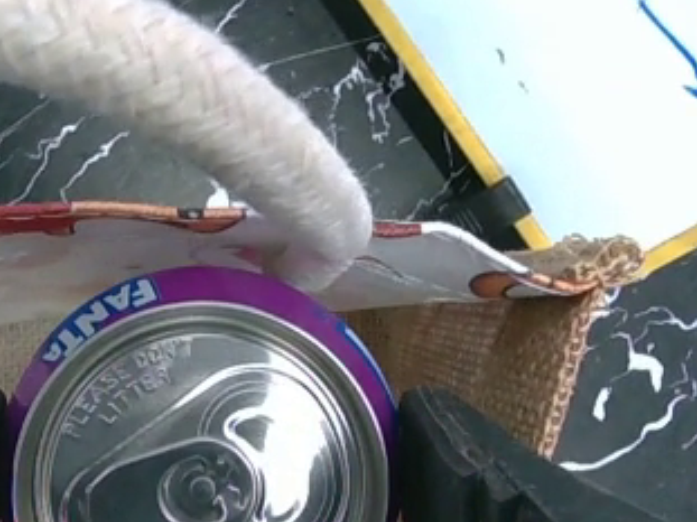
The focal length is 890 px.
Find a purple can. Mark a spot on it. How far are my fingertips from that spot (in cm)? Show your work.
Where the fingertips would meet: pixel (209, 403), depth ~ 14.9 cm
Purple can: pixel (200, 520), depth ~ 12.5 cm
Ahead = object depth - fingertip depth = 12.5 - 14.9 = -2.4 cm
Right of the fingertips ~ 0.0 cm
Down from the fingertips ~ 1.4 cm
Total distance = sqrt(ahead**2 + right**2 + down**2) = sqrt((-2.4)**2 + 0.0**2 + 1.4**2) = 2.8 cm
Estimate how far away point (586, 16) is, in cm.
24.4
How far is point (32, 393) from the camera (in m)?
0.13
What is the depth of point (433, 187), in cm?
29.4
